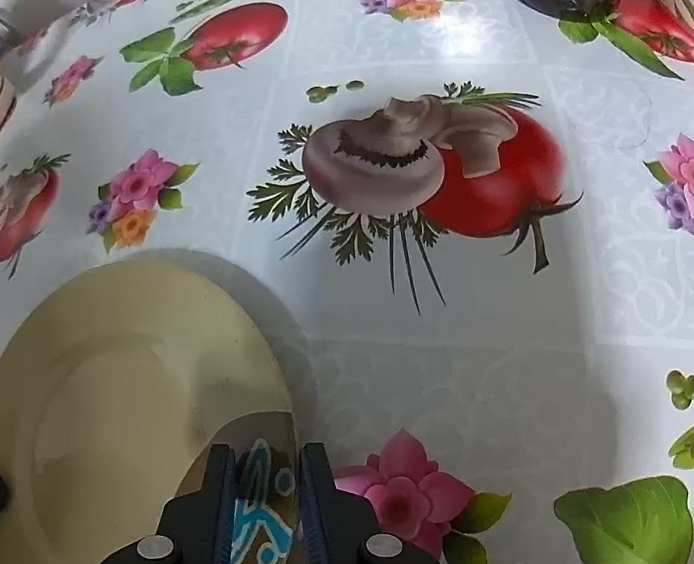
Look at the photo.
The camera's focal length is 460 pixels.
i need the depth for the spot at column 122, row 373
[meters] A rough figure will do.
0.15 m
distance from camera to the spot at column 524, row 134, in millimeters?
163 mm
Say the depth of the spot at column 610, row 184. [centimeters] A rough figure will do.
15 cm
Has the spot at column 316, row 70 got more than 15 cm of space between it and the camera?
yep
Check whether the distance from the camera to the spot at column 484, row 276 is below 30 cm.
yep
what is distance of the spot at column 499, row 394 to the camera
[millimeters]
127 mm
